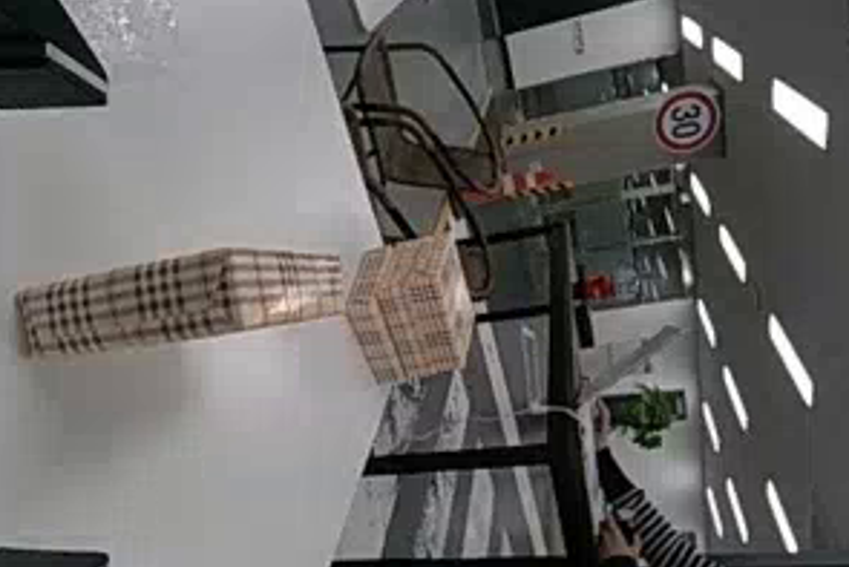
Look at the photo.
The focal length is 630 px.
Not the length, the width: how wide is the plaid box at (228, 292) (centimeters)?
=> 2.9 cm
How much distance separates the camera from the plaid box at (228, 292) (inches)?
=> 8.8 in
